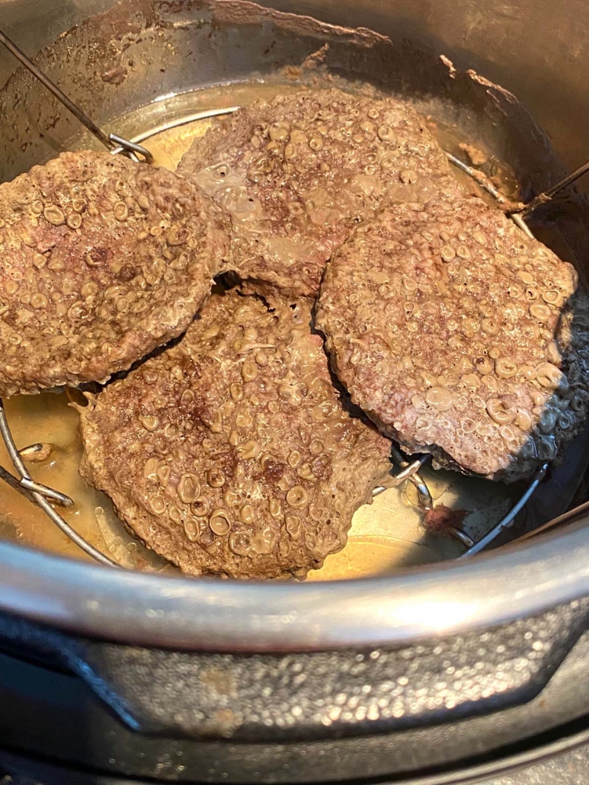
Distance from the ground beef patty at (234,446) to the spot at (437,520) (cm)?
About 9 cm.
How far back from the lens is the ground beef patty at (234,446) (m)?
About 0.27 m.
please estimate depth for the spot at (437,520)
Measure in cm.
About 31 cm.
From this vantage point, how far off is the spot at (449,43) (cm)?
About 35 cm.
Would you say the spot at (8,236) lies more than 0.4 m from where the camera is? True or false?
False.
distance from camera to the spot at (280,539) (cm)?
About 27 cm.
